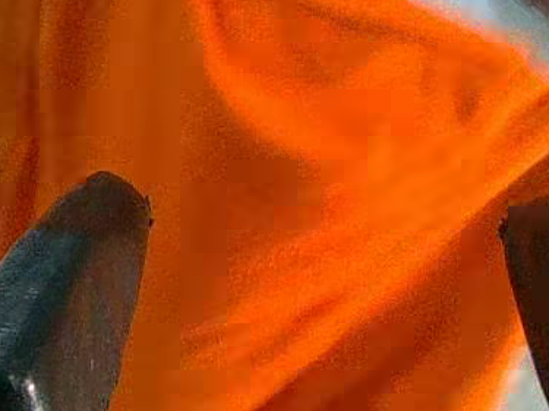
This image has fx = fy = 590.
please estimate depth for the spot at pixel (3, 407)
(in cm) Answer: 5.9cm
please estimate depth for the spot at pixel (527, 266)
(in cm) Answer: 9.5cm
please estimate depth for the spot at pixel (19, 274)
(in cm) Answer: 6.7cm
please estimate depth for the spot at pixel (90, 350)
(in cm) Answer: 7.3cm
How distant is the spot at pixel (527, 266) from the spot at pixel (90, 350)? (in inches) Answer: 2.6in
